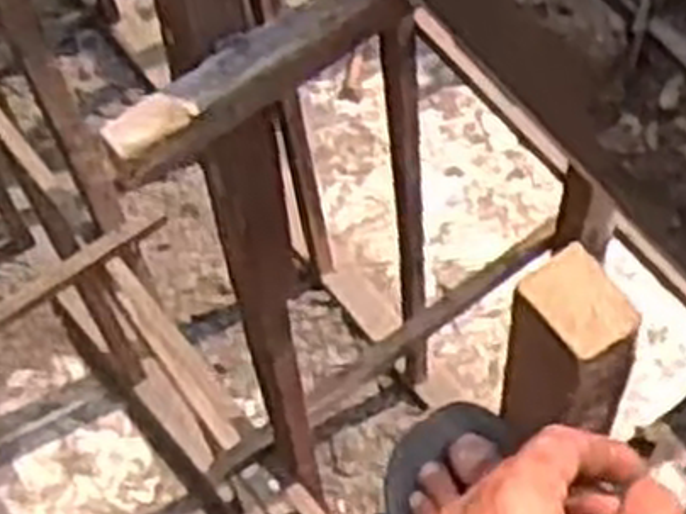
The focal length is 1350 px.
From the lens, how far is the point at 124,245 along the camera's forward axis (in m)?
2.320

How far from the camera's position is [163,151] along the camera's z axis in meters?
1.091

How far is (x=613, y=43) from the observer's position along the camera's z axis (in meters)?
0.895

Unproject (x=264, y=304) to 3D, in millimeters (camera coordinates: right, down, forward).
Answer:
(-88, 55, 1547)

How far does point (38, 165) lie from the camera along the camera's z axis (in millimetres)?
2454

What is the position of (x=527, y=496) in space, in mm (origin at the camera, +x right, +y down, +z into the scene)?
(63, 82, 453)

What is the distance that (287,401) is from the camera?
71.28 inches

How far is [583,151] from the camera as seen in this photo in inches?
39.89

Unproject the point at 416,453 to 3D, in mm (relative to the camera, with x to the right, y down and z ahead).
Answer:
(49, 130, 883)

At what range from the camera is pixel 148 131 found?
108.1 centimetres

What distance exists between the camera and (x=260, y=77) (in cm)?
112.5

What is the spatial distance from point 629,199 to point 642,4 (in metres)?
0.176

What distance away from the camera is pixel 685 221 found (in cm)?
97.2
